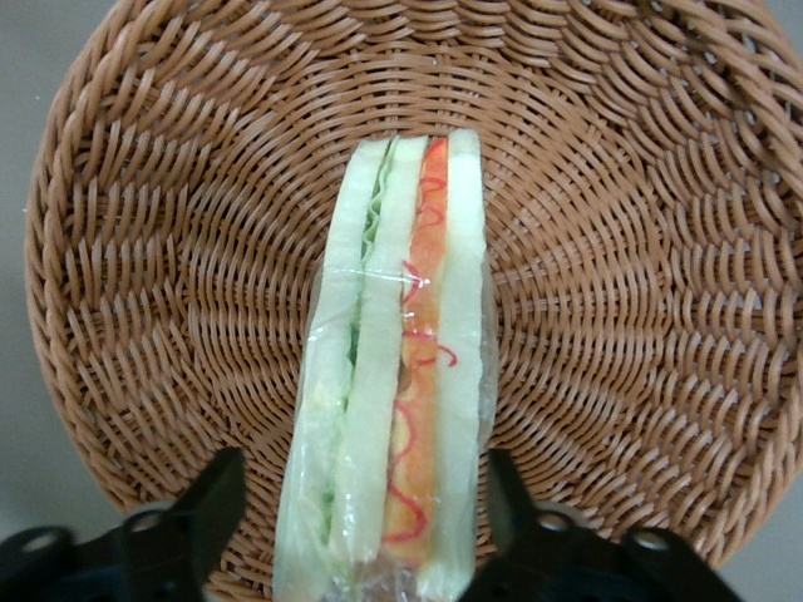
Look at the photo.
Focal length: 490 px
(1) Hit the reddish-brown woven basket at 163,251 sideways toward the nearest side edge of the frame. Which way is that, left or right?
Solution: left
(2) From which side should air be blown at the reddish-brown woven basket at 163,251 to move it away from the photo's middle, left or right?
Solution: right
